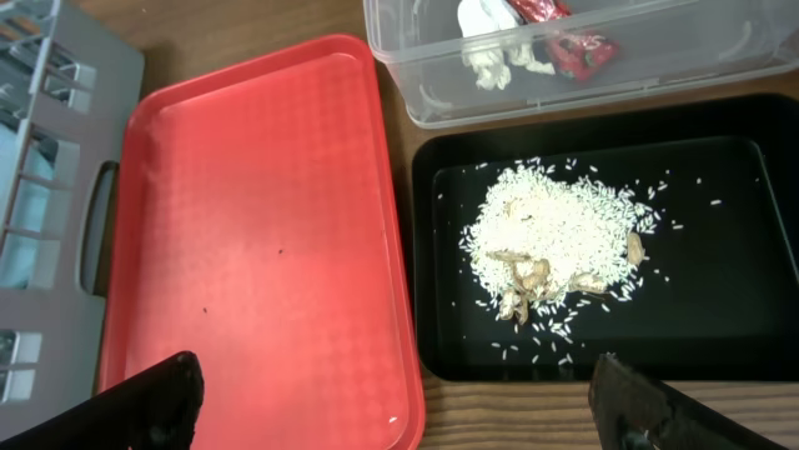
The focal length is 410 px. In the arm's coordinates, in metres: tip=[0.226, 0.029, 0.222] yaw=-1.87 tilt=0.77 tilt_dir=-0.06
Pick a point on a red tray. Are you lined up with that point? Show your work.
Red tray: pixel (259, 274)
Spot straight below the gripper: (465, 361)
Error right in the image ≈ -0.186 m
Error up in the image ≈ 0.074 m
Image right, in the arm's axes = (cos(yaw), sin(yaw)) = (cos(-1.87), sin(-1.87)) = (-0.295, -0.956)
Image up, in the arm's axes = (-sin(yaw), cos(yaw)) = (0.956, -0.295)
Move = error right · image right + error up · image up = -0.186 · (-0.295, -0.956) + 0.074 · (0.956, -0.295) = (0.126, 0.156) m
Target = tip + move = (0.226, 0.029) + (0.126, 0.156) = (0.352, 0.185) m
Distance to move = √(0.126² + 0.156²) = 0.201 m
Lined up (within 0.02 m)? 0.201 ≥ 0.02, so no
